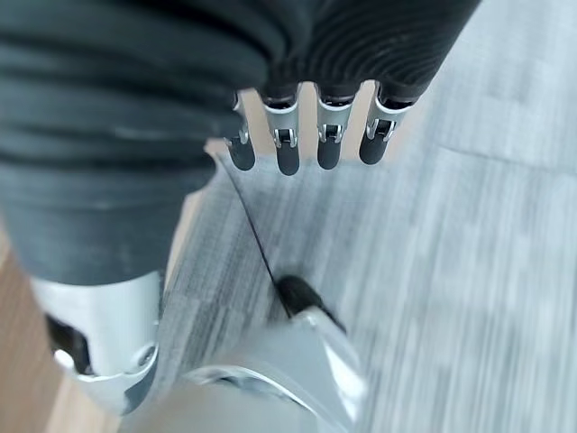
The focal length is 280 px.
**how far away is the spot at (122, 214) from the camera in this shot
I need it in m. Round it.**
Roughly 0.09 m

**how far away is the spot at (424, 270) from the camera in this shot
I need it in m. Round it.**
Roughly 0.58 m

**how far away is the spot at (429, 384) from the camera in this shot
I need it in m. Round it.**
Roughly 0.54 m

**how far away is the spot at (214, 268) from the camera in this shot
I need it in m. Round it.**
Roughly 0.63 m

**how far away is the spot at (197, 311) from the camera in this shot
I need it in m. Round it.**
Roughly 0.61 m

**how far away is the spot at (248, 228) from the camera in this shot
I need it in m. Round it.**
Roughly 0.64 m

